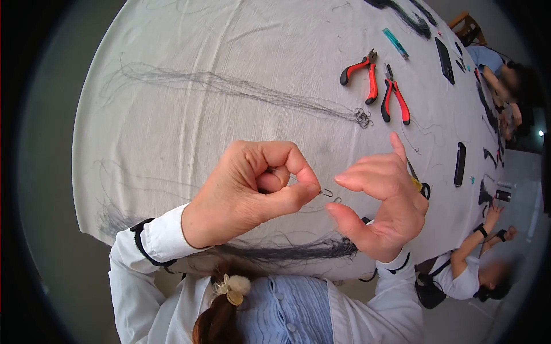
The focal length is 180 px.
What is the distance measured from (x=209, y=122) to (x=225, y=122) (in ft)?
0.08

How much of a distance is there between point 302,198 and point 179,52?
0.915ft

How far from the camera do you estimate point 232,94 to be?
21.6 centimetres

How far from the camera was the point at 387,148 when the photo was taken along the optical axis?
0.28m

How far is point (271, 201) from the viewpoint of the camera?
112 millimetres

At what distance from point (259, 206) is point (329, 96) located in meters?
0.21

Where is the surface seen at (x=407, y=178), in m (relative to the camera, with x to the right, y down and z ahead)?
(0.094, 0.004, 0.114)

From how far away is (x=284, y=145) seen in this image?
0.13 m

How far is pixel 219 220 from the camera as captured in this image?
0.353 ft

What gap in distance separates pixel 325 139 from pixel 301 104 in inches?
2.42

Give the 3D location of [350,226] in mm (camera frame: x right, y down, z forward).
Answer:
(47, 40, 122)

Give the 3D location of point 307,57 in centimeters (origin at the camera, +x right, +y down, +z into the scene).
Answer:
(3.2, -17.9, 22.8)

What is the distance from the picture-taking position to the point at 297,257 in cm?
26.5

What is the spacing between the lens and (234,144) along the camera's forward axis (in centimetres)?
12.2

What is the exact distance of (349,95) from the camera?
0.25 metres

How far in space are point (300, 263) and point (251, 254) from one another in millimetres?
86

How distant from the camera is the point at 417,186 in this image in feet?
0.97
